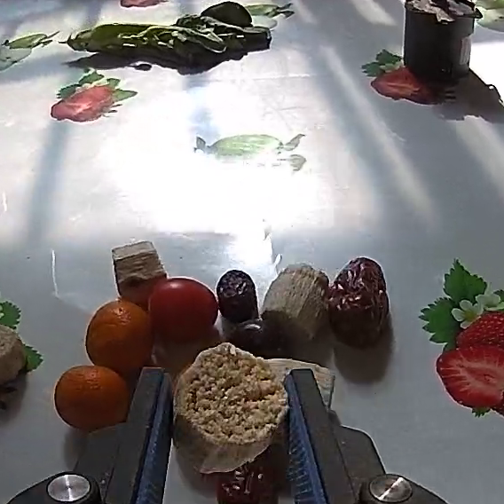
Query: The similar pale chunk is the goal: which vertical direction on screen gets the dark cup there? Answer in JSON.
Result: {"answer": "down"}
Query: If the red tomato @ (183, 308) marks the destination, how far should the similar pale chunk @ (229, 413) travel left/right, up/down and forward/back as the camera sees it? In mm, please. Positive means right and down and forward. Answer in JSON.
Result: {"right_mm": -19, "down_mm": -7, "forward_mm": 132}
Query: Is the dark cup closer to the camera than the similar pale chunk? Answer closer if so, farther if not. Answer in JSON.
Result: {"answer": "farther"}
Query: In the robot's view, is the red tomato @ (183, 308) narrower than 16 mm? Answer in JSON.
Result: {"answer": false}
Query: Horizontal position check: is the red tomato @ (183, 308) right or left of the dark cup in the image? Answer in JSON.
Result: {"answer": "left"}
